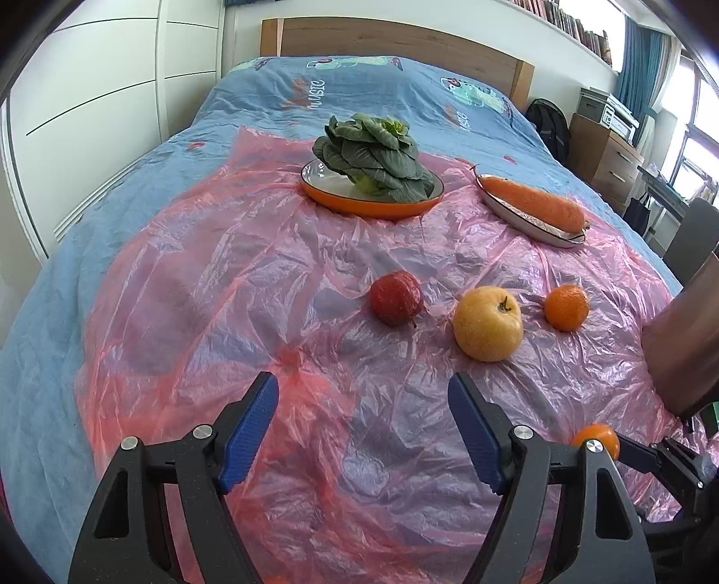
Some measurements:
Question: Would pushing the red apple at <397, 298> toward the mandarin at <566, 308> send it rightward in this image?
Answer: yes

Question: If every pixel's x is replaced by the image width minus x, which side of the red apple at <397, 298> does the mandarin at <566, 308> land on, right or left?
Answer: left

